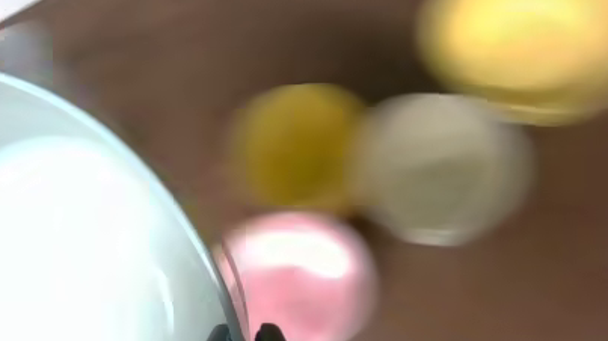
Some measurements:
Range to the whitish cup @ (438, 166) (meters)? Roughly 0.270 m from the viewpoint.
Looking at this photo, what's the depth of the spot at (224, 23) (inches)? Roughly 17.3 in from the viewpoint.
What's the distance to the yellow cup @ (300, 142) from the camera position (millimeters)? Approximately 306 mm.
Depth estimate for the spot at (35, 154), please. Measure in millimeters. I'd estimate 124 mm.
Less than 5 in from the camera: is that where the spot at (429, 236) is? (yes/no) no
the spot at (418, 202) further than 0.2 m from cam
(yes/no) yes
